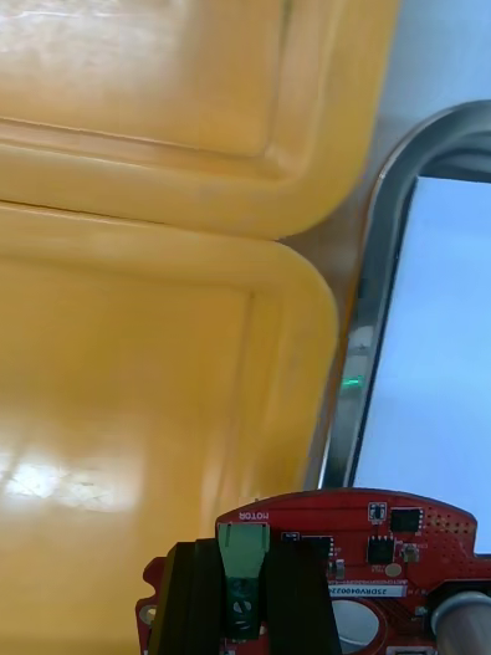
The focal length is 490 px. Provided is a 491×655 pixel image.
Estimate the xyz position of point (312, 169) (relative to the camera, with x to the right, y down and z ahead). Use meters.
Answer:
(0.018, -0.041, 0.127)

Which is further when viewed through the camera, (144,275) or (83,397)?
(83,397)

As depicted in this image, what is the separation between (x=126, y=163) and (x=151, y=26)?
0.078 meters

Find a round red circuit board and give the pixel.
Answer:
(390, 556)

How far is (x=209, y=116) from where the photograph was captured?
0.182m

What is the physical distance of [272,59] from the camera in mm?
177

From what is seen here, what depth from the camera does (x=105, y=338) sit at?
0.209 m

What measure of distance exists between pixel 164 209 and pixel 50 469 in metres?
0.157

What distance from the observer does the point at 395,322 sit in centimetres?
21.1

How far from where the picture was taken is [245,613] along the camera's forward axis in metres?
0.097

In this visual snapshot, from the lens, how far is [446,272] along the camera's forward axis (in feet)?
0.671

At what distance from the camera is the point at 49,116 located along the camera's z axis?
0.179 metres

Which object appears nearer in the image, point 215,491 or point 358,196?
point 358,196

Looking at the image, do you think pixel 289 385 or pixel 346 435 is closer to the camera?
pixel 289 385

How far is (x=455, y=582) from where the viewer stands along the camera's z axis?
0.112m

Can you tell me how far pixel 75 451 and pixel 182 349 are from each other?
2.85 inches

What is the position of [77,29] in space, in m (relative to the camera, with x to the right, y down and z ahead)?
(-0.059, -0.106, 0.171)

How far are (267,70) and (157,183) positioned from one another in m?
0.081
